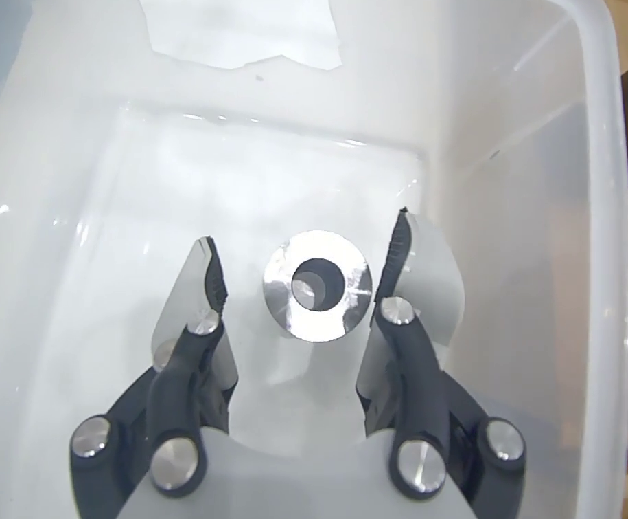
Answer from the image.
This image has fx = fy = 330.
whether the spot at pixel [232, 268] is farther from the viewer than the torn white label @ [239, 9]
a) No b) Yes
b) Yes
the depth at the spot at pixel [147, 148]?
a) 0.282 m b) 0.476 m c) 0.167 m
c) 0.167 m
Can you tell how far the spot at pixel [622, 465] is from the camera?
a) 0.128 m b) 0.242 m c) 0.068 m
c) 0.068 m
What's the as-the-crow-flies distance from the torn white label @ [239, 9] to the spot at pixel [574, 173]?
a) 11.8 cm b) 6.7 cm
a) 11.8 cm
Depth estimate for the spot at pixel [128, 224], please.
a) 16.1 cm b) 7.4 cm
a) 16.1 cm
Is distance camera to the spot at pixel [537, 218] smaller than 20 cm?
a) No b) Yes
b) Yes
